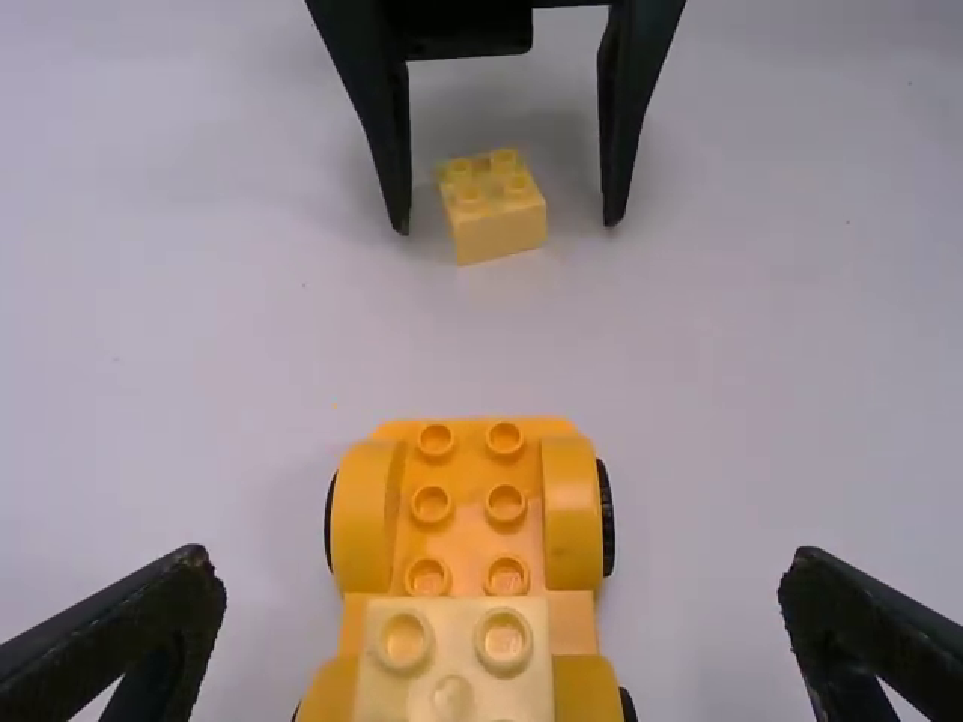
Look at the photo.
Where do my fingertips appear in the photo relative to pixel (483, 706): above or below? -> Above.
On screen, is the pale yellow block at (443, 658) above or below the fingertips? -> Below.
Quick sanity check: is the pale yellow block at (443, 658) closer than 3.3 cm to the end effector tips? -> Yes.
